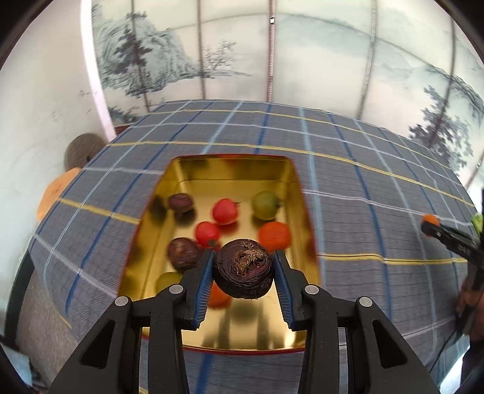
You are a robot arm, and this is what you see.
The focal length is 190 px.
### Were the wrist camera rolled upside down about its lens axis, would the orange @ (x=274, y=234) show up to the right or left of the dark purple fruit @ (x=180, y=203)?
left

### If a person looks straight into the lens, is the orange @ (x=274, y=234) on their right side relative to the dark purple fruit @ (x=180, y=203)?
no

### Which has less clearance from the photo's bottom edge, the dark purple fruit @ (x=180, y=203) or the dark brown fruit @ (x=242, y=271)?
the dark brown fruit

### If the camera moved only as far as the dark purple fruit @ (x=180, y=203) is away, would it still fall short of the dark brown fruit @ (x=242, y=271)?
no

